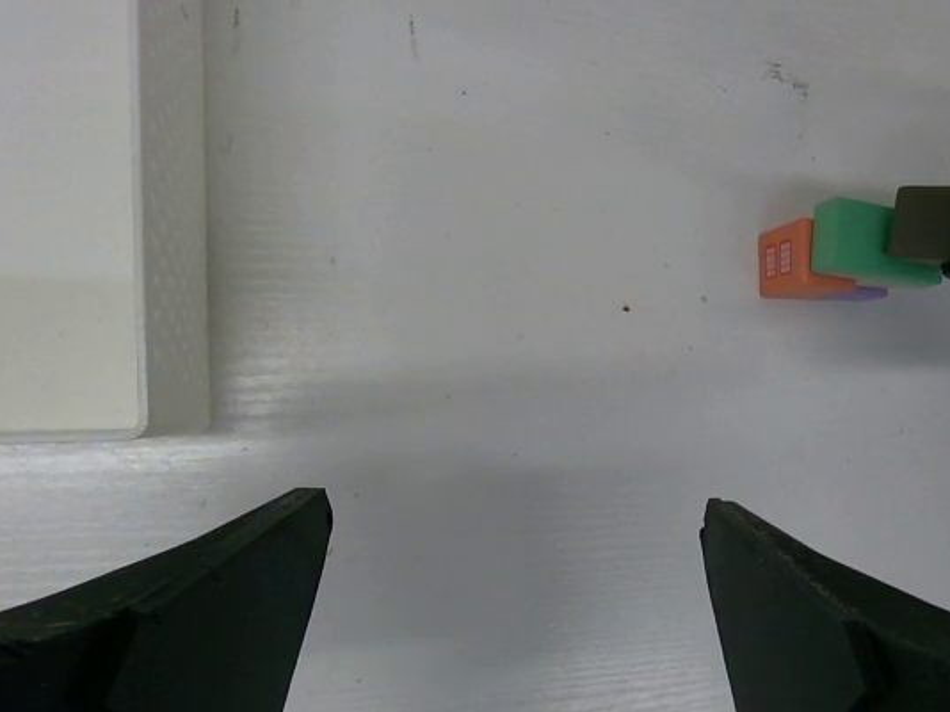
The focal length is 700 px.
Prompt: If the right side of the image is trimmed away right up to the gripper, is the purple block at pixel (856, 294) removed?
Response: Yes.

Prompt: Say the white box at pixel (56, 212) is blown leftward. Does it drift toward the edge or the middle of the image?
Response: The edge.

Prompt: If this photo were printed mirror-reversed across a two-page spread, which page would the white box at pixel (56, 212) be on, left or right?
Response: Right.

